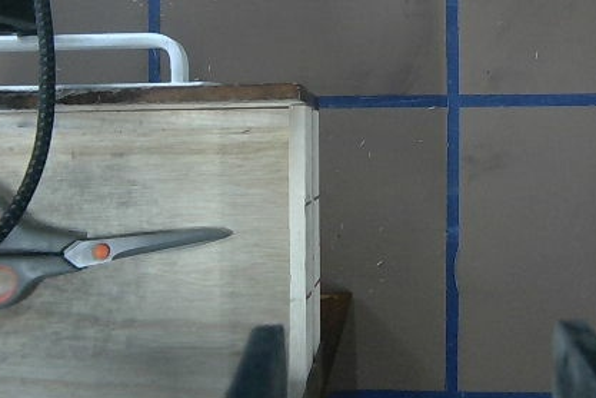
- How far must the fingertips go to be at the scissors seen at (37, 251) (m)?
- Close to 0.346m.
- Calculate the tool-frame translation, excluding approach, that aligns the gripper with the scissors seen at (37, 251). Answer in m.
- Shift 0.226m to the left and 0.055m down.
